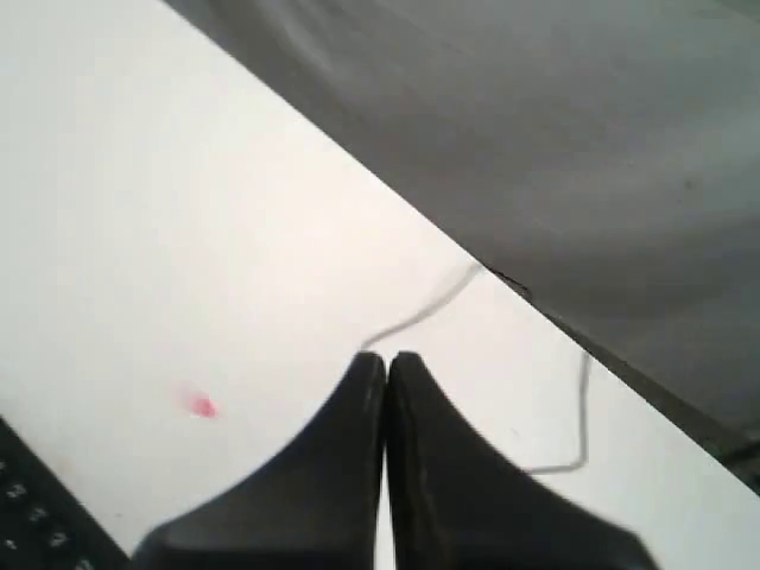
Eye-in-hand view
Relative to where the gripper currently aims, the keyboard @ <49, 533> lies 7.5 inches to the left and 7.6 inches down.
The approach depth from the fingertips to the keyboard @ <49, 533> is about 6.5 inches.
